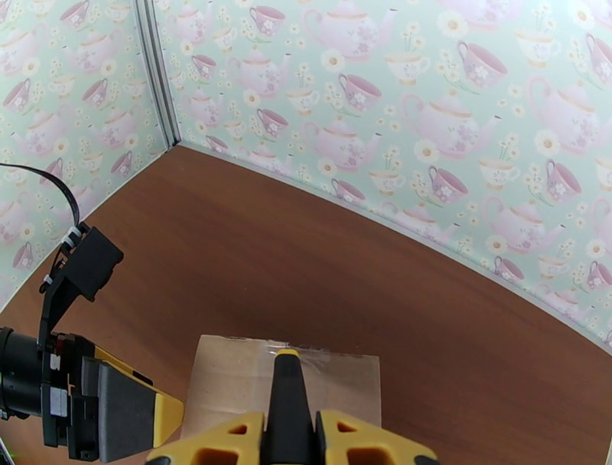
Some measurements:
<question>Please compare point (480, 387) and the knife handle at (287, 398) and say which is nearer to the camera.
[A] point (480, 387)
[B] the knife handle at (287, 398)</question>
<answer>[B]</answer>
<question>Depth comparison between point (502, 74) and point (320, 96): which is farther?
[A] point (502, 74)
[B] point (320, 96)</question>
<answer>[B]</answer>
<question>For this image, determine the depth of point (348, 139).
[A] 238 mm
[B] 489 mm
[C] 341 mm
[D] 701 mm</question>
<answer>[B]</answer>
